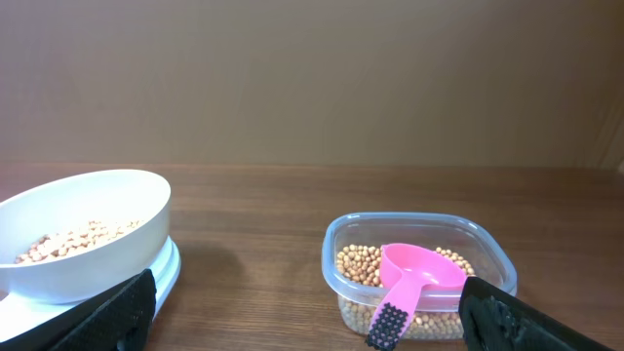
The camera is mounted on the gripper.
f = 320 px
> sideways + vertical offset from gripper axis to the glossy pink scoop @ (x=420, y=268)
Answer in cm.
right: 11.0; down: 14.3
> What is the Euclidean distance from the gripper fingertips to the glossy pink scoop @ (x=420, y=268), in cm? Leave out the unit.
25.2
